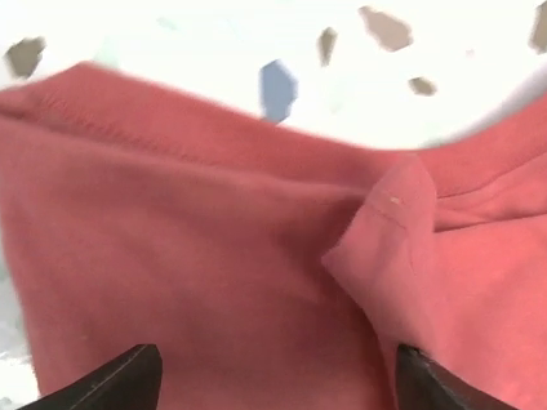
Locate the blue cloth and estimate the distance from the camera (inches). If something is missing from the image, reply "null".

null

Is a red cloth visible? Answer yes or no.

Yes.

